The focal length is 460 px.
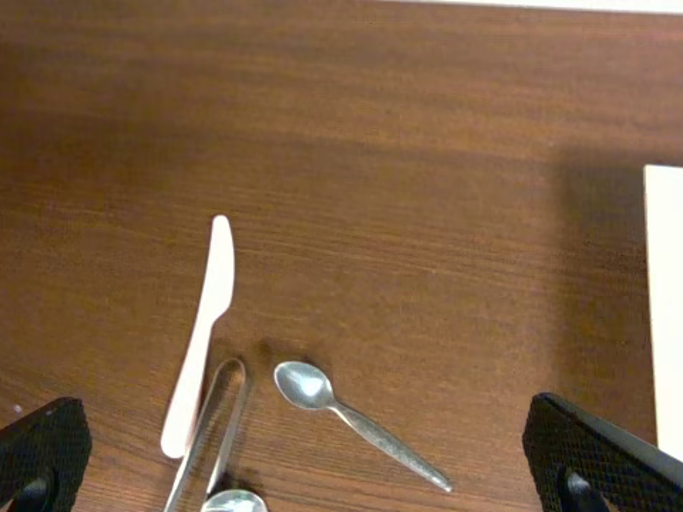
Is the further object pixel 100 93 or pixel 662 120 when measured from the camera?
pixel 100 93

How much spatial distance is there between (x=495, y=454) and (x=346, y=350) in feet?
0.38

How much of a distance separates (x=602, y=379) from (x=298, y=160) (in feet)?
0.88

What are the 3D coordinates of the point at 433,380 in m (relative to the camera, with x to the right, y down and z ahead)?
(0.062, 0.085, 0.318)

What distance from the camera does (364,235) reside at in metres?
0.35

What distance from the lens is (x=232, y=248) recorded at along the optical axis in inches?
14.01

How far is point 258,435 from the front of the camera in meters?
0.31

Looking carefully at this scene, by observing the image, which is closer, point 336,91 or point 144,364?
point 144,364

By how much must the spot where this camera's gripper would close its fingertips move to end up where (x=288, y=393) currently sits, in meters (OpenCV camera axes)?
(-0.030, 0.060, 0.220)

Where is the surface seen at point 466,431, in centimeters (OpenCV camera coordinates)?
(8.1, 11.5, 30.6)

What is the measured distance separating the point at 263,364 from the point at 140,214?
0.16 metres

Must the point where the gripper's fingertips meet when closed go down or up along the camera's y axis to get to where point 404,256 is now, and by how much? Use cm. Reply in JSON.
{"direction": "up", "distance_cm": 3.3}

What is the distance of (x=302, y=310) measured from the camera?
33.8 centimetres

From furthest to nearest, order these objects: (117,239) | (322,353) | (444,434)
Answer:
(117,239) > (322,353) > (444,434)

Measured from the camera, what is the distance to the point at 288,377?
1.031 feet

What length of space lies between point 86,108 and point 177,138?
0.329 feet

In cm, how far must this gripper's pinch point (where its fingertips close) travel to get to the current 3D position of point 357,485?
23.5

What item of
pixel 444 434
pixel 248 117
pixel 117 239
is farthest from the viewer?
pixel 248 117

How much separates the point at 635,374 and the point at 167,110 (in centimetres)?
41.5

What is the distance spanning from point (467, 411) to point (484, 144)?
203 millimetres

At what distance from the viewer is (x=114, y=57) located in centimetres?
42.6

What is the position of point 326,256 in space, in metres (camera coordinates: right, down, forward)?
(-0.012, 0.001, 0.350)

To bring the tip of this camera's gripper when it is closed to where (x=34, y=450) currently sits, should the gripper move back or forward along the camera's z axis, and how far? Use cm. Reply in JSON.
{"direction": "back", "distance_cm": 2.1}

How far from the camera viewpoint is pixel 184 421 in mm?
315

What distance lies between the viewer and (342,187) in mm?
368

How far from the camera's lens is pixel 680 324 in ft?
1.01
